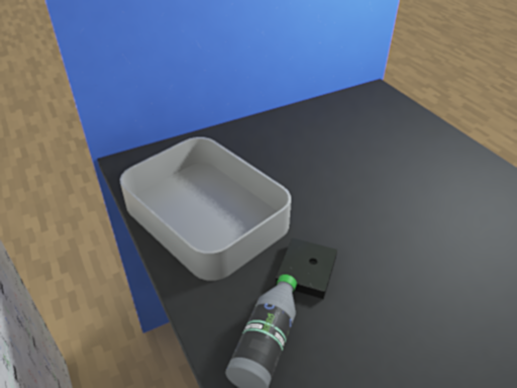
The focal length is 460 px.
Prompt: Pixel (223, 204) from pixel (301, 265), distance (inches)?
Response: Approx. 9.0in.

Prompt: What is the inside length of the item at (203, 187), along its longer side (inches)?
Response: Approx. 11.4in.

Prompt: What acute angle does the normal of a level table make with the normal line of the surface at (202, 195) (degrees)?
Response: Approx. 0°.

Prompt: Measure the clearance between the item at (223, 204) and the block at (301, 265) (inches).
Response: Approx. 1.1in.

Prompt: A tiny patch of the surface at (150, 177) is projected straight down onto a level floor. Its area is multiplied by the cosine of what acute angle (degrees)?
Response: Approx. 90°.

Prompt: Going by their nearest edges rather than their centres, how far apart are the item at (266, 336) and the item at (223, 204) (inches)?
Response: Approx. 3.2in.

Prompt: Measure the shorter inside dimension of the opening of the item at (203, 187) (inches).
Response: Approx. 8.5in.

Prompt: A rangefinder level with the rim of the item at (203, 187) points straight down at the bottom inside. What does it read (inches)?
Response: Approx. 2.7in.

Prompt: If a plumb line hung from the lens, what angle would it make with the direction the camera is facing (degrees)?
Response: Approx. 48°.

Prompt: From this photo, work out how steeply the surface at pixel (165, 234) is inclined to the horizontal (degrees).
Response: Approx. 90°.

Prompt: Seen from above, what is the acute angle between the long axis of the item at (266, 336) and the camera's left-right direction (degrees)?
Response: Approx. 69°.

